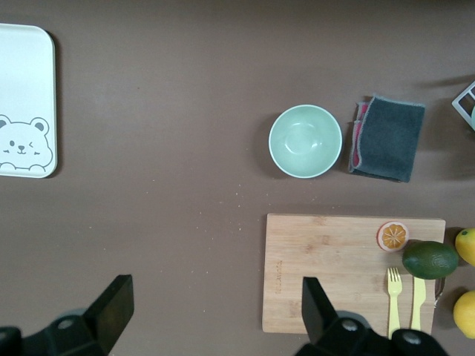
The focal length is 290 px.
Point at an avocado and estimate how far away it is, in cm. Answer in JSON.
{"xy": [429, 259], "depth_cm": 47.5}
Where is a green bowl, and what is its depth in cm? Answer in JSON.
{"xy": [306, 140], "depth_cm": 50.8}
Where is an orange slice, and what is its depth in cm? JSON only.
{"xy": [393, 233], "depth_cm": 52.4}
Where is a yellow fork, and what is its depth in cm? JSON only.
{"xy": [395, 285], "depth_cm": 53.1}
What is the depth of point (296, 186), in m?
0.534
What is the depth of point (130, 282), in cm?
14.6
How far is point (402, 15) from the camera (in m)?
0.491
